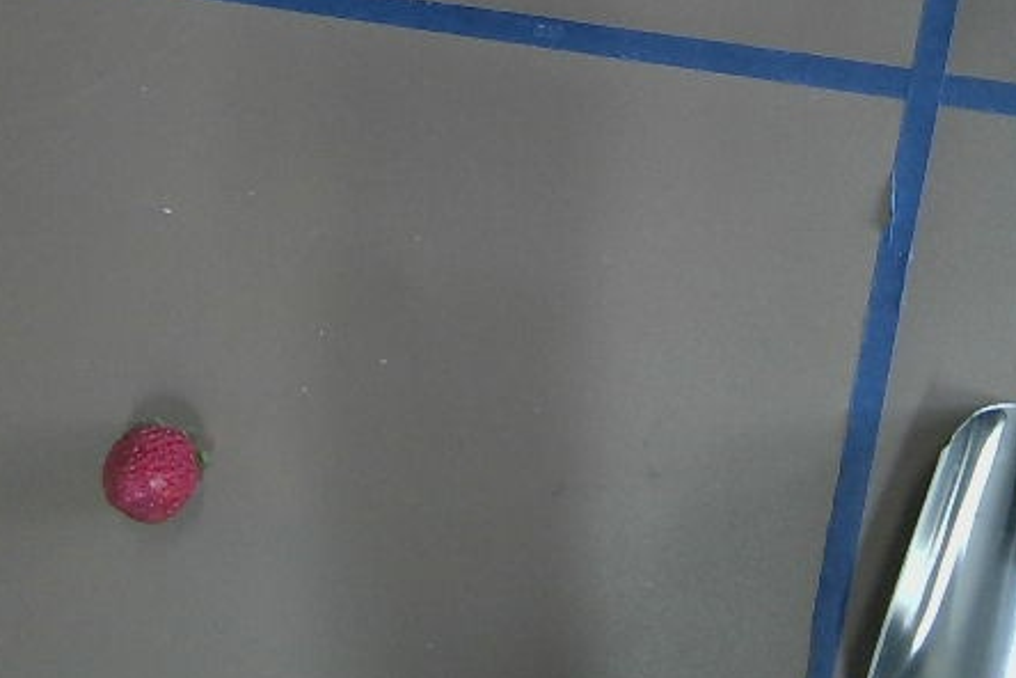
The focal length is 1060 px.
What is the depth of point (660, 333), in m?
0.346
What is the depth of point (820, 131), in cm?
33.7
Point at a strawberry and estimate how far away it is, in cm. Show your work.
Pixel: (154, 463)
Edges: (115, 442), (188, 497)
Apparent span = sqrt((188 - 115)**2 + (497 - 442)**2) = 91 px
Actual span ~ 3.1 cm
Distance = focal length * actual span / apparent span = 1060 * 3.1 / 91 = 36.1 cm
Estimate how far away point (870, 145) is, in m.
0.335
